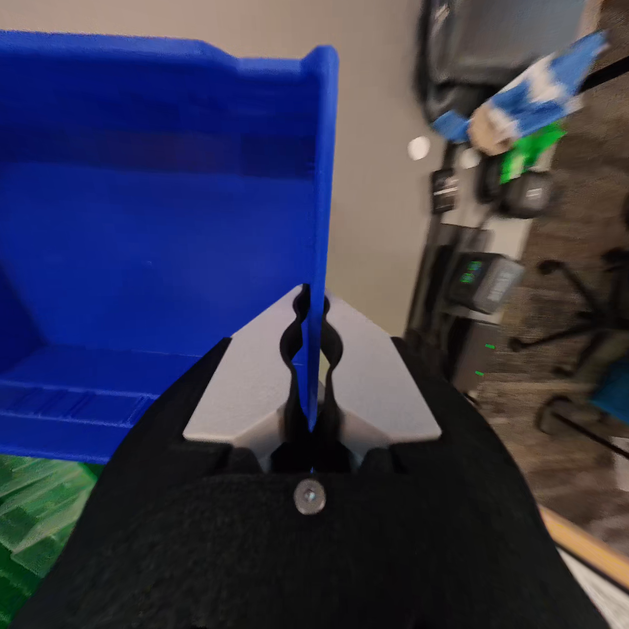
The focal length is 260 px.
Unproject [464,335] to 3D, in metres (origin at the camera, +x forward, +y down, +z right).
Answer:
(0.440, 0.036, 0.249)

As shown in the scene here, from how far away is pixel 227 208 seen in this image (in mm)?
183

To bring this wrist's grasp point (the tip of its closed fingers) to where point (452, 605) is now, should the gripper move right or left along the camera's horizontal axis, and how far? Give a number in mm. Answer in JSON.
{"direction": "right", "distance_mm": 21}

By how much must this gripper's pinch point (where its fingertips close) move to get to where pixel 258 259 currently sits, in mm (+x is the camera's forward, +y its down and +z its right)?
(47, -26, -41)

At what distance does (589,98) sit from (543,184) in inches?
50.61

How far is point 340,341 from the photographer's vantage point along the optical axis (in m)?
0.095

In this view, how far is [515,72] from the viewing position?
32.0 cm

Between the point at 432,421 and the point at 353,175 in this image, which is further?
the point at 353,175

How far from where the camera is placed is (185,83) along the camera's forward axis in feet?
0.344

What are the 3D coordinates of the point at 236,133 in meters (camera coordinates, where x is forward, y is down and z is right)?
(0.157, -0.108, -0.047)

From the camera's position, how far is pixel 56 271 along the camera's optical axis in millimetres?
212

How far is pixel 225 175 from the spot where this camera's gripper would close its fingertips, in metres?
0.097

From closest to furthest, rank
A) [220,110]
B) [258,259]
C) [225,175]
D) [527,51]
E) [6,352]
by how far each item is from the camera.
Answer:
1. [220,110]
2. [225,175]
3. [258,259]
4. [6,352]
5. [527,51]

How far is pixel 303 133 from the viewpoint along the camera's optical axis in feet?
0.490

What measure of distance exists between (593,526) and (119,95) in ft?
10.945

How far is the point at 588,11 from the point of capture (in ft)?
1.039

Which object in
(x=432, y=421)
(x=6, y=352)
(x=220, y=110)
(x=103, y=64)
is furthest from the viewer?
(x=6, y=352)

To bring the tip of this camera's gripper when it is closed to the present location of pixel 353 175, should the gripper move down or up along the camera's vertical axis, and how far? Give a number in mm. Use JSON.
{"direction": "up", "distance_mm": 168}

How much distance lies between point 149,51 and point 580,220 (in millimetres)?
1764

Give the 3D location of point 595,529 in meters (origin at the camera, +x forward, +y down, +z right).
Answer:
(2.004, 1.634, 2.134)

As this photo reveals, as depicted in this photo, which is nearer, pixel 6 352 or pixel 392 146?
pixel 6 352

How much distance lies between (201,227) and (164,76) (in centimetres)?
9.7

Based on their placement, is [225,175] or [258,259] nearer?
[225,175]

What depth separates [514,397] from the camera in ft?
4.738

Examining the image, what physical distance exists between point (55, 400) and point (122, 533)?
8.87 inches

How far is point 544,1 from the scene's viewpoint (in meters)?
0.300

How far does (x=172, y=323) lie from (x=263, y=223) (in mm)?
123
